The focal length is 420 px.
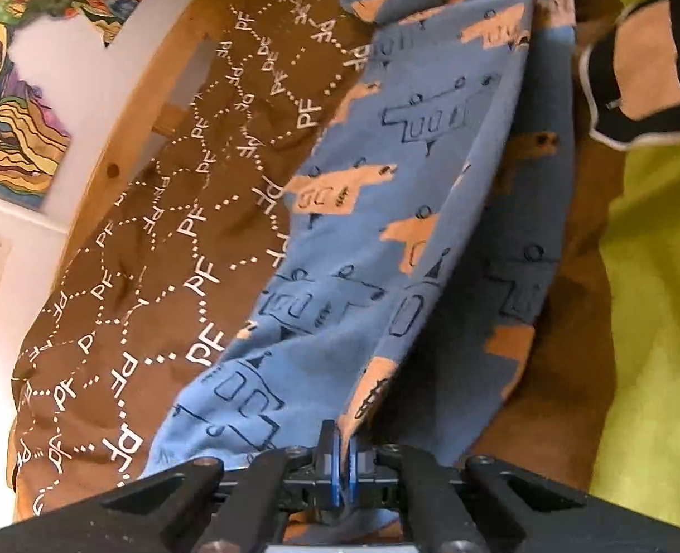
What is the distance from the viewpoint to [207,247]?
336 mm

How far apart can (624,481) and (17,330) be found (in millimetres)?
695

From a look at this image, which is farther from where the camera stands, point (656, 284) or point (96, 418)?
point (96, 418)

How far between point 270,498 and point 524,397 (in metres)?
0.112

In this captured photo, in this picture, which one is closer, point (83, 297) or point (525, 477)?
point (525, 477)

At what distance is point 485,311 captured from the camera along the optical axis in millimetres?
175

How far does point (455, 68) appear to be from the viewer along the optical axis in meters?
0.264

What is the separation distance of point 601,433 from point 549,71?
0.195 metres

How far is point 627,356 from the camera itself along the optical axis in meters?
0.125

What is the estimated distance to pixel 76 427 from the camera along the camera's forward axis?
0.250 m

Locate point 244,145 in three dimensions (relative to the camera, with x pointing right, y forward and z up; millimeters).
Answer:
(-96, 399, 135)

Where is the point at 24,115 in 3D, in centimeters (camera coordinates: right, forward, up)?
(-47.9, 46.5, 26.8)

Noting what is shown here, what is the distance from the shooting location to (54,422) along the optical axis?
0.260m

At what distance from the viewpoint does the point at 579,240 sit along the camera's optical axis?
0.158 meters

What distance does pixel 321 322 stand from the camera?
0.773 ft

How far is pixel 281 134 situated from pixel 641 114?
319 millimetres

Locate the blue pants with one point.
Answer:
[381, 257]

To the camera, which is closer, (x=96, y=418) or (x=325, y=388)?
(x=325, y=388)
